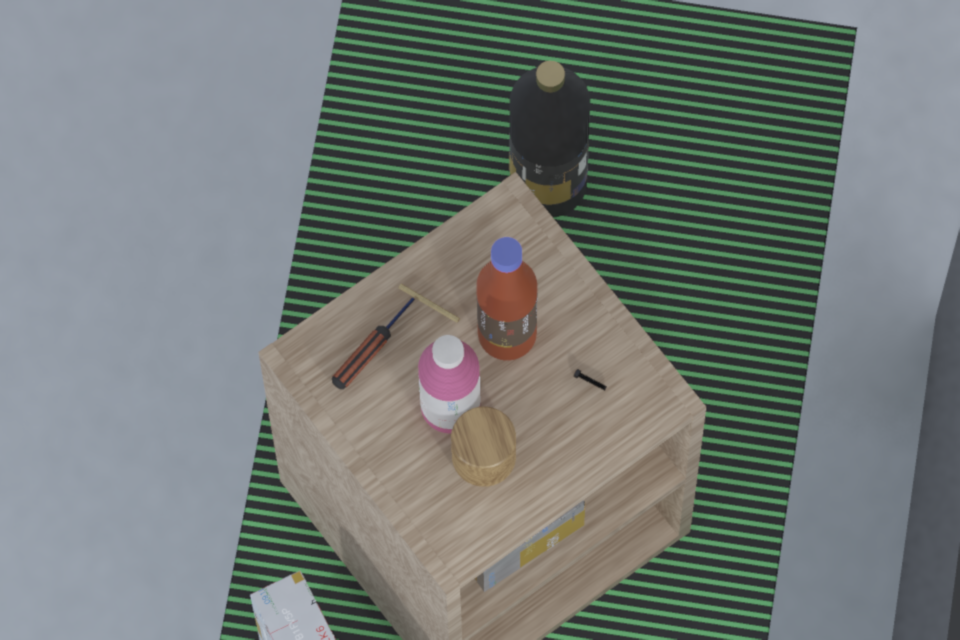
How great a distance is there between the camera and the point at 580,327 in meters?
4.296

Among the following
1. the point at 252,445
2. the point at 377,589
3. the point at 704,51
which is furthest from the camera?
the point at 252,445

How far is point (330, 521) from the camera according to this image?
4.559 metres

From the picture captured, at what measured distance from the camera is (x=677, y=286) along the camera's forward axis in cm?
476.6

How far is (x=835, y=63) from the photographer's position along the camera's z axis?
15.936 ft

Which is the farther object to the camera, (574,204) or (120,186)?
(120,186)

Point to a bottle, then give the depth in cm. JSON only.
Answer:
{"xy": [448, 382], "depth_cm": 413.6}

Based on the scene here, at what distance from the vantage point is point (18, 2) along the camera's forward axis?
5.905 meters

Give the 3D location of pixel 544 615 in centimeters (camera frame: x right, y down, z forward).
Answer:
(7.0, 32.2, 461.9)

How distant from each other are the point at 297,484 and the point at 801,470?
1.234m

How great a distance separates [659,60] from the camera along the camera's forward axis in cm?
486.0

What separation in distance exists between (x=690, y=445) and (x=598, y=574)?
1.086 ft

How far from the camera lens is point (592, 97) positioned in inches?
190.76

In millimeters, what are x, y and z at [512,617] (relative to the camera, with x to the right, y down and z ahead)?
(35, 324, 4619)

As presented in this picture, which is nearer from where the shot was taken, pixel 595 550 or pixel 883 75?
pixel 595 550

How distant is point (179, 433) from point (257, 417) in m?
0.107

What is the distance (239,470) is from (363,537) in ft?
4.113

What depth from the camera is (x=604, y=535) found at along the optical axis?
4.435m
